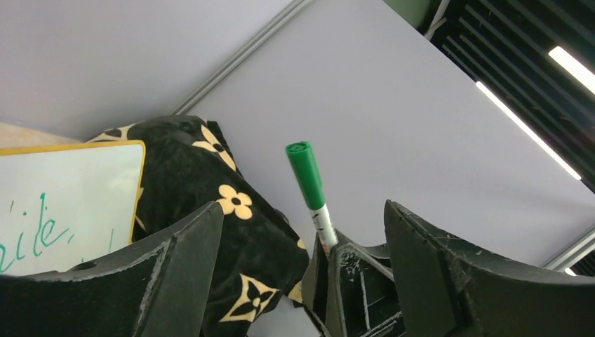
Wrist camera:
- If the arm must grab whichever item is horizontally nearer the left edge of the image, which does it take, the green cap located at 300,154 or the ceiling light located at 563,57?
= the green cap
- Which way would a fan aimed from the ceiling light at the green cap located at 300,154 push the air, right or left as seen by the camera?
= left
- For the ceiling light and the green cap located at 300,154 to be equally far from the camera by moving only the green cap located at 300,154, should the green cap located at 300,154 go toward the camera or away from the camera?
= away from the camera
- Looking from the bottom of the picture upward, is the ceiling light seen earlier than the green cap located at 300,154?
= no
